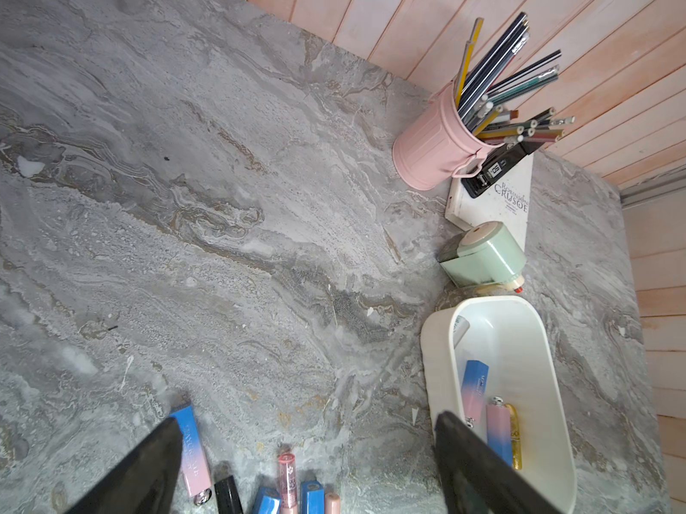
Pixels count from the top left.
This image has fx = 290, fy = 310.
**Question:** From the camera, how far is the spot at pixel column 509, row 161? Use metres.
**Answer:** 0.464 metres.

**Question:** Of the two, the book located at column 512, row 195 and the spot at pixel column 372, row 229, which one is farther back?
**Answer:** The book located at column 512, row 195.

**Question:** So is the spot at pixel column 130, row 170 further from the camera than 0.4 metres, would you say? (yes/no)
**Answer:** No.

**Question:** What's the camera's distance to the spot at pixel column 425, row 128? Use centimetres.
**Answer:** 38.8 centimetres.

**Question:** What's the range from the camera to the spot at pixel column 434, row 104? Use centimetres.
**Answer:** 37.8 centimetres.

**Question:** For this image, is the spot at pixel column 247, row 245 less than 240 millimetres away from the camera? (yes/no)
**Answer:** No.

